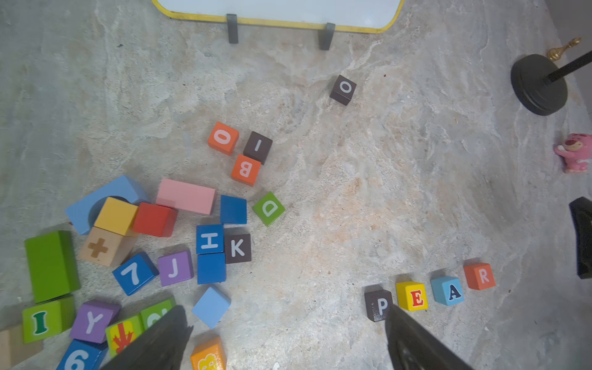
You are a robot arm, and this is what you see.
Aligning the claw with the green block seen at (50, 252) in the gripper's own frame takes 23.2 centimeters to the left and 4.9 centimeters down.
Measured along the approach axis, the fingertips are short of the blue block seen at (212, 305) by 8.5 centimeters.
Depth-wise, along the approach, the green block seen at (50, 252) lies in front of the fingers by 9.4 centimeters.
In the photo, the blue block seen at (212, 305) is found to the left of the gripper.
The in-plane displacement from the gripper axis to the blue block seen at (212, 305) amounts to 8.0 centimeters to the left and 11.0 centimeters down.
